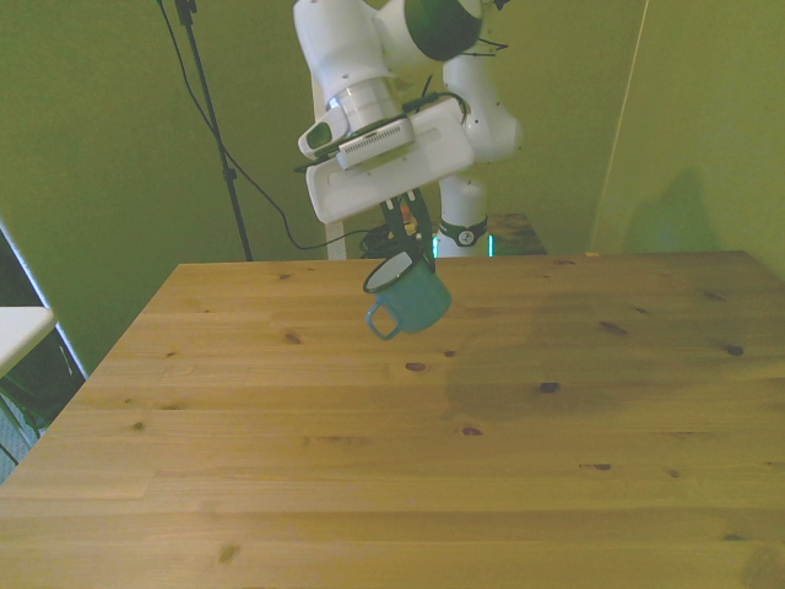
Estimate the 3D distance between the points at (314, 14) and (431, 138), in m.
0.181
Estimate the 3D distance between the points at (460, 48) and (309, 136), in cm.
19.8
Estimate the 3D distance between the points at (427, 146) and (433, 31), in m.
0.121
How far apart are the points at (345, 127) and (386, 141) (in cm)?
5.1
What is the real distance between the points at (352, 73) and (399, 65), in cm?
8.1
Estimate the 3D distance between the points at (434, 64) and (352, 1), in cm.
11.5
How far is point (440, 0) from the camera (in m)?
0.507
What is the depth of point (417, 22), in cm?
52.4
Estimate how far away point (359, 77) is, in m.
0.521
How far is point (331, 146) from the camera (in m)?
0.552
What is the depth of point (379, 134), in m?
0.539
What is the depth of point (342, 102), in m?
0.528
